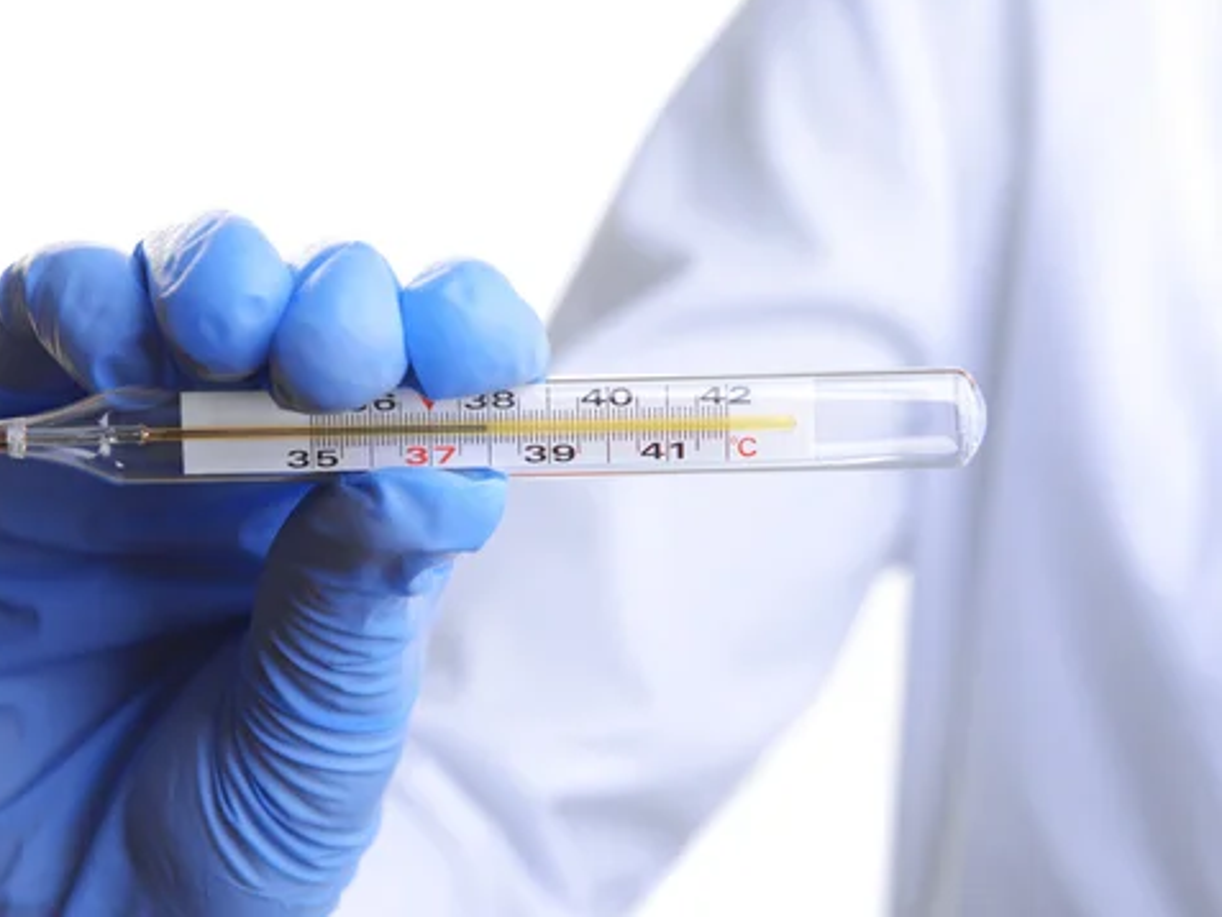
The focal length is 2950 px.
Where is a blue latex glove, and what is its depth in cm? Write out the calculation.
Location: (185, 595)
Edges: (26, 913), (354, 247)
Span in pixels = √((354 - 26)² + (913 - 247)²) = 742 px
Real span ≈ 8.7 cm
Depth = focal length × real span / span in pixels = 2950 × 8.7 / 742 = 34.6 cm
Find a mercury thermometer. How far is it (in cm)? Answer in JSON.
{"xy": [500, 431], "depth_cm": 32.9}
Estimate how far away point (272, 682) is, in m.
0.336
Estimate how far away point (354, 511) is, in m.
0.315
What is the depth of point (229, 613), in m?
0.363
